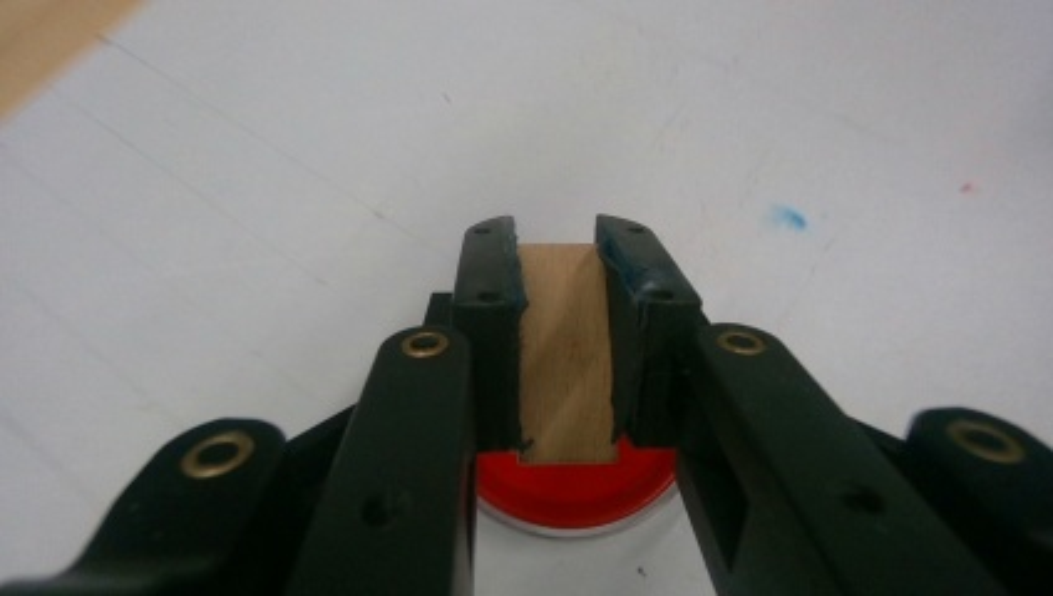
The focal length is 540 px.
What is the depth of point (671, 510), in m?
0.15
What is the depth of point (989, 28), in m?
0.20
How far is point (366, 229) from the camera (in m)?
0.18
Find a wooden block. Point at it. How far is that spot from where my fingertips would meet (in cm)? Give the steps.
Where the fingertips would meet: at (550, 275), depth ≈ 10.8 cm
Wooden block: at (564, 358), depth ≈ 9.6 cm
Ahead = object depth - fingertip depth = 9.6 - 10.8 = -1.2 cm
Right of the fingertips ≈ 0.2 cm
Down from the fingertips ≈ 1.5 cm
Straight-line distance = sqrt(ahead^2 + right^2 + down^2) = sqrt((-1.2)^2 + 0.2^2 + 1.5^2) = 1.9 cm
